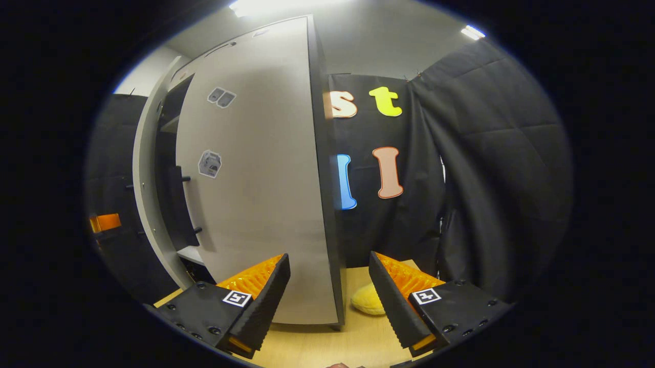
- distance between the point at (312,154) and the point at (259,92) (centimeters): 14.3
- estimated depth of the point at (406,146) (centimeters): 88.1
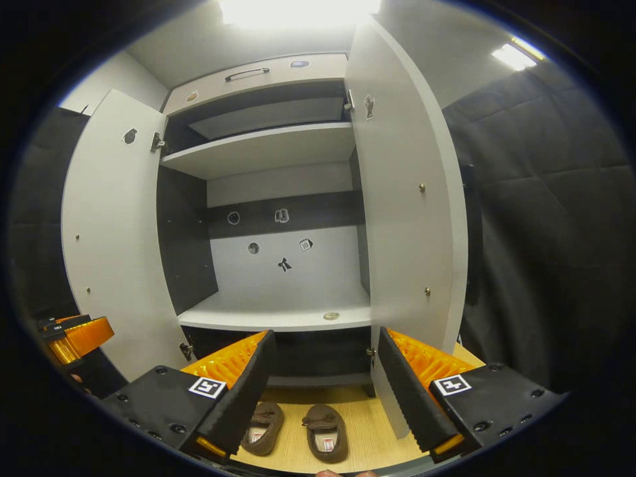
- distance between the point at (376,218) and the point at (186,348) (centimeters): 54.3
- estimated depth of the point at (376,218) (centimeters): 30.1
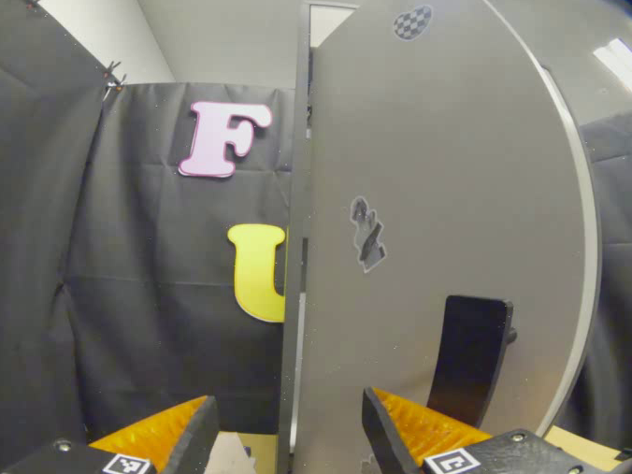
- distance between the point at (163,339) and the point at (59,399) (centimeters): 42.1
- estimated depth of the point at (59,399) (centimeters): 48.4
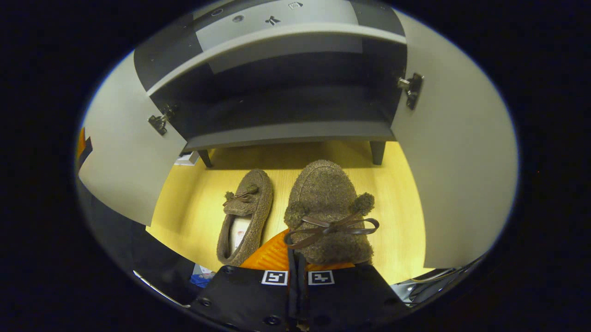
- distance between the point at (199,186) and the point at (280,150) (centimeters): 27.3
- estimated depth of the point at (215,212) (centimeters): 30.8
